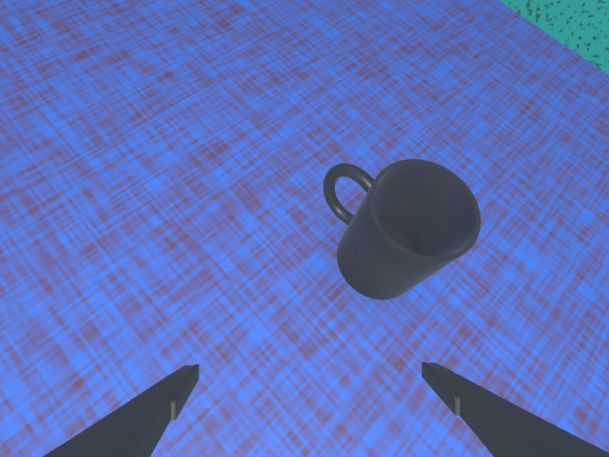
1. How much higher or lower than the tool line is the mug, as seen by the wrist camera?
6.6 cm up
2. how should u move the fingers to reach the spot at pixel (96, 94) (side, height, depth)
20.2 cm left, 19.0 cm up, 21.8 cm forward
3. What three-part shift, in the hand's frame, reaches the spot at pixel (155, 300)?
11.5 cm left, 0.0 cm up, 13.7 cm forward
